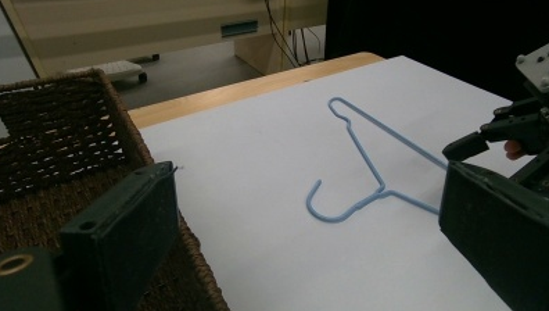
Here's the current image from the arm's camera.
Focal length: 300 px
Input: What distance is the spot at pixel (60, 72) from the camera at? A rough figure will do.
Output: About 1.21 m.
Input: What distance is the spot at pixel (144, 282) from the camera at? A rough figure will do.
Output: About 0.07 m.
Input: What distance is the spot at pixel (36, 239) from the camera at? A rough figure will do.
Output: About 0.28 m.
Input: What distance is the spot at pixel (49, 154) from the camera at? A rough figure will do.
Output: About 0.32 m.
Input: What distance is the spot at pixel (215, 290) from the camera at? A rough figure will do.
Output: About 0.14 m.
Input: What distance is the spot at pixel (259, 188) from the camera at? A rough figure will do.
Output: About 0.35 m.
